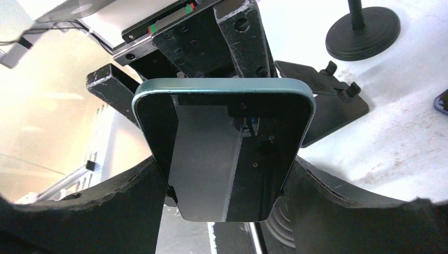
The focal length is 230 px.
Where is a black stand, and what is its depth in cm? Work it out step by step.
Location: (363, 34)
Endpoints: (333, 24), (392, 43)
Span in pixels = √((392 - 333)² + (43 - 24)²) = 62 px
Physical span ≈ 10.6 cm
Distance from the camera = focal length · physical span / span in pixels = 230 · 10.6 / 62 = 39.3 cm
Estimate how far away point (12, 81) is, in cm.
113.6
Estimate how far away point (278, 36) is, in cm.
52.0
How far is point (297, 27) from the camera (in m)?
0.500
